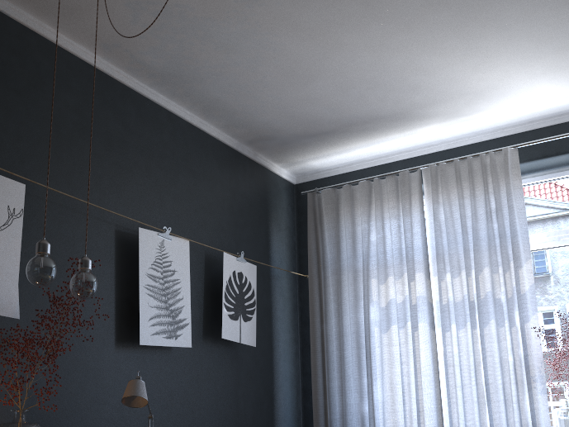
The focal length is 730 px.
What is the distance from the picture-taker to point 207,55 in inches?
165

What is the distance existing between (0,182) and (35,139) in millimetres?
436

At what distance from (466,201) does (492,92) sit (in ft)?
2.51

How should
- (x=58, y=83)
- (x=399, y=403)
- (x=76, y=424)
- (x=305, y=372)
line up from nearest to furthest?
(x=76, y=424) → (x=58, y=83) → (x=399, y=403) → (x=305, y=372)

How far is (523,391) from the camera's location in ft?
14.9

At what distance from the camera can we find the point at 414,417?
16.1ft

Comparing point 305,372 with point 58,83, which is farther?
point 305,372

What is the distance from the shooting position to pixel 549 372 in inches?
192

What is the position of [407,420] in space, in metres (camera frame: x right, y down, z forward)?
(0.82, 1.38, 4.87)

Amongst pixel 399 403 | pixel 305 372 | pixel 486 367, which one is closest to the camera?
pixel 486 367

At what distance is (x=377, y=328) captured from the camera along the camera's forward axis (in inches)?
204

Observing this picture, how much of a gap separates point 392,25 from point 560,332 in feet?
7.83

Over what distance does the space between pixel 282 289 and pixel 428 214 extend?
122 centimetres

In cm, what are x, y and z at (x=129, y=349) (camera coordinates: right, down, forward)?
(-85, 75, 396)

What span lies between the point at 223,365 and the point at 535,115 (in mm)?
2684

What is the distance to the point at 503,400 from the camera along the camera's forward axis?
461cm

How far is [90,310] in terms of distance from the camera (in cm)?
376

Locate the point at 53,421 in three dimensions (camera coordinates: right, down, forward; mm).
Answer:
(-1102, 992, 3404)

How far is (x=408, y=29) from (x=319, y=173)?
207 centimetres

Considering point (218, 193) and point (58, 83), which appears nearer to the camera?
point (58, 83)

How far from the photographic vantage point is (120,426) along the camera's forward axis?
3790mm

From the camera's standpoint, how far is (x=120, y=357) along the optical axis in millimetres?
3888

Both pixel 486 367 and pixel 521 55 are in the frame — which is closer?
pixel 521 55
